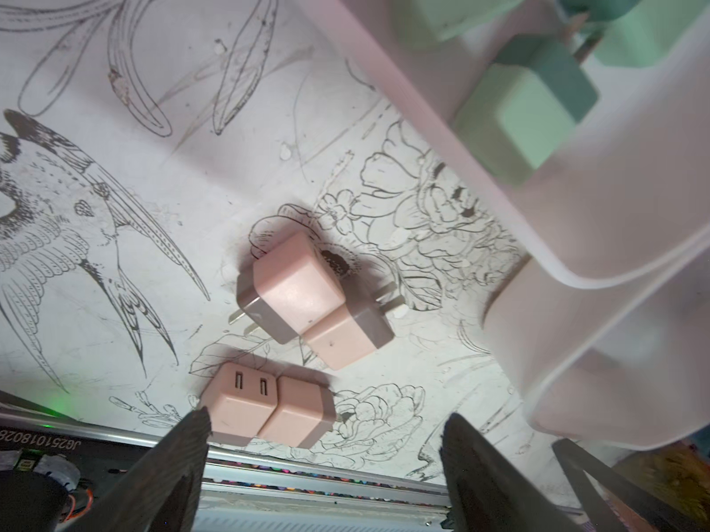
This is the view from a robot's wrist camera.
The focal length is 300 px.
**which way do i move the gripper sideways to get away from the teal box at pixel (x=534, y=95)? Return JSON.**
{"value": "left"}

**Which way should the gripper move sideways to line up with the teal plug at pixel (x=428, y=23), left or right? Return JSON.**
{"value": "right"}

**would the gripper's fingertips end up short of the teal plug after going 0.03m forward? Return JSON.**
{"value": true}

